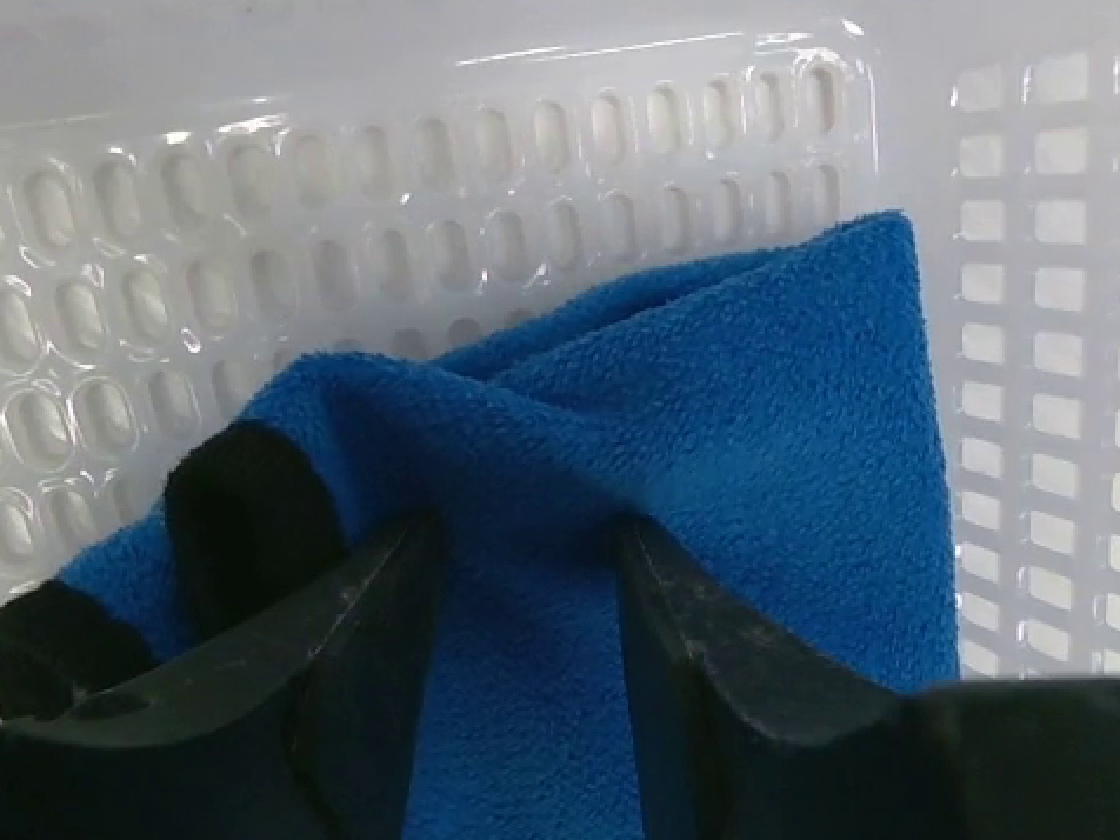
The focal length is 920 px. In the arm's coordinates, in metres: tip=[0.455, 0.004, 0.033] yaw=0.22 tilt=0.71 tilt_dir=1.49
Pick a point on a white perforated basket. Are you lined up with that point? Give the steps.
White perforated basket: pixel (163, 123)
Spot straight below the gripper: (523, 530)
Gap right in the image: about -0.052 m
Gap up in the image: about 0.063 m
Image right, in the arm's axes = (cos(yaw), sin(yaw)) = (cos(0.22), sin(0.22)) = (0.976, 0.218)
Image up, in the arm's axes = (-sin(yaw), cos(yaw)) = (-0.218, 0.976)
Move = gap right * image right + gap up * image up = -0.052 * (0.976, 0.218) + 0.063 * (-0.218, 0.976) = (-0.064, 0.050) m
Goal = tip + move = (0.455, 0.004) + (-0.064, 0.050) = (0.391, 0.054) m
Distance to move = sqrt((-0.064)^2 + 0.050^2) = 0.081 m
Lined up (within 0.02 m)? 0.081 >= 0.02, so no
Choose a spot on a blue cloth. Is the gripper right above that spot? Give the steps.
Blue cloth: pixel (737, 398)
Spot straight below the gripper: (523, 530)
Gap right in the image: about 0.029 m
Gap up in the image: about 0.022 m
Image right, in the arm's axes = (cos(yaw), sin(yaw)) = (cos(0.22), sin(0.22)) = (0.976, 0.218)
Image up, in the arm's axes = (-sin(yaw), cos(yaw)) = (-0.218, 0.976)
Move = gap right * image right + gap up * image up = 0.029 * (0.976, 0.218) + 0.022 * (-0.218, 0.976) = (0.024, 0.028) m
Goal = tip + move = (0.455, 0.004) + (0.024, 0.028) = (0.479, 0.032) m
Distance to move = sqrt(0.024^2 + 0.028^2) = 0.037 m
Lined up (within 0.02 m)? 0.037 >= 0.02, so no
